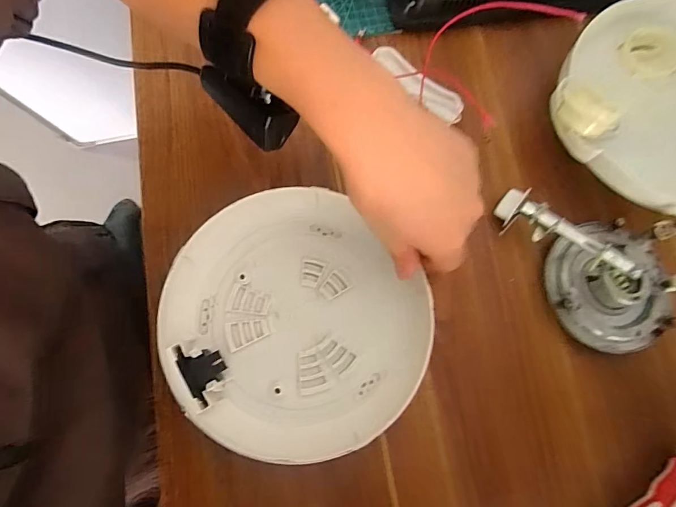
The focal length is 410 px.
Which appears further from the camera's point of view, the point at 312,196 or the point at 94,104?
the point at 94,104

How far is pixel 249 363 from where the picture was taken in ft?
1.072

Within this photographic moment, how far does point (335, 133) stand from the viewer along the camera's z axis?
0.755 ft

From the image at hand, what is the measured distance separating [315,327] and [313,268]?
49mm

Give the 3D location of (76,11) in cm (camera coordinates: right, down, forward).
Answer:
(-19.3, -17.8, 30.2)

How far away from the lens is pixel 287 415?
12.52 inches

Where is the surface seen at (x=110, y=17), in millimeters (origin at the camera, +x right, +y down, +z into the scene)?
(-169, -176, 305)

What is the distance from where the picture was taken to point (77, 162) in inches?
41.65

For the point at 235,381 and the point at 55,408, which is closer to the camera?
the point at 55,408

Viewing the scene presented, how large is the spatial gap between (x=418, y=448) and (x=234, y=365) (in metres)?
0.162

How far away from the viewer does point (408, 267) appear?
0.310 m

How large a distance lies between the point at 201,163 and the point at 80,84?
951 millimetres

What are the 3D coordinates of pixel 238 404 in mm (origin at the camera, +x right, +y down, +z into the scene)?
(-78, 118, 319)

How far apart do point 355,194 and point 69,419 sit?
0.232 metres

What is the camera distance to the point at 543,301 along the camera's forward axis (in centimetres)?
35.8

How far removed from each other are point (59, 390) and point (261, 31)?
0.253 metres

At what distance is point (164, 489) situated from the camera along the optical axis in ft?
1.040

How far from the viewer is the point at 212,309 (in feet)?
1.116

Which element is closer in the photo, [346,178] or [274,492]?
[346,178]

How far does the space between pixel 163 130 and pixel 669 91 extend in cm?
45.9

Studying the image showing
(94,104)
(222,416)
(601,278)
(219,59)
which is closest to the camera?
(219,59)

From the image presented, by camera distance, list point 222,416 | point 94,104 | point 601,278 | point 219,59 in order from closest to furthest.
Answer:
point 219,59 < point 222,416 < point 601,278 < point 94,104

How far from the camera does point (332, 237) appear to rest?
0.360 meters
